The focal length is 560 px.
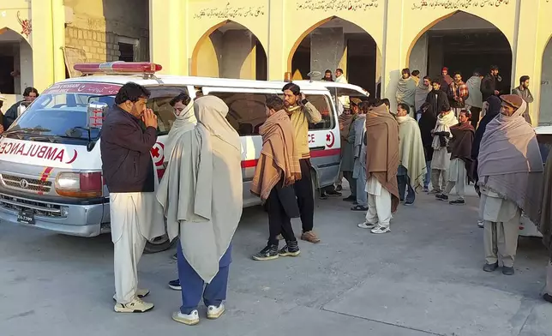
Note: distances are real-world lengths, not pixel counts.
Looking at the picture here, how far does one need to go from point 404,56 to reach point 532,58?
9.47 feet

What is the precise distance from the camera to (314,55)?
57.6 feet

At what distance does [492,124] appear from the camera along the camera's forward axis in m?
5.87

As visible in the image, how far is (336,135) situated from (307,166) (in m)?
2.37

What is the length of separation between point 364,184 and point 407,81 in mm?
5248

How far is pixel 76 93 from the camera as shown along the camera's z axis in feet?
21.0

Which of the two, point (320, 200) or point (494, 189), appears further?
point (320, 200)

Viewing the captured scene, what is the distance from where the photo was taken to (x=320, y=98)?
356 inches

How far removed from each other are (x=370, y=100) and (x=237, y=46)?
39.1ft

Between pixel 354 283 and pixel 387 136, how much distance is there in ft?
8.34

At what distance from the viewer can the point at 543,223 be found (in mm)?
5250

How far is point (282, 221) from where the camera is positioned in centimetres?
628

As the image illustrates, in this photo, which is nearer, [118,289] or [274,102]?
[118,289]

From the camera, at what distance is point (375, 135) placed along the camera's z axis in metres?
7.43

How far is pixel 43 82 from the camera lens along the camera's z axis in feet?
56.3

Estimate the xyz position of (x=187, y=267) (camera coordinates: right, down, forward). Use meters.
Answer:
(-0.70, 0.78, 4.36)

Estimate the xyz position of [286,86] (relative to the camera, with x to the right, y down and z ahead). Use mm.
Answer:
(127, -969, 6586)

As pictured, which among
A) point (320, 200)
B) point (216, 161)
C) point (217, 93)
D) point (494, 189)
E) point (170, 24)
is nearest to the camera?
point (216, 161)

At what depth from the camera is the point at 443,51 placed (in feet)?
68.4

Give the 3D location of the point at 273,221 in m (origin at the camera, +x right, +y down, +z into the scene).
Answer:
(-0.03, 0.60, 6.20)

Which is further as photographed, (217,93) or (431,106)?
(431,106)

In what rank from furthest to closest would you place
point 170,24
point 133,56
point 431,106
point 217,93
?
point 133,56
point 170,24
point 431,106
point 217,93

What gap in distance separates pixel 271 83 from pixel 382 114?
1.74 meters
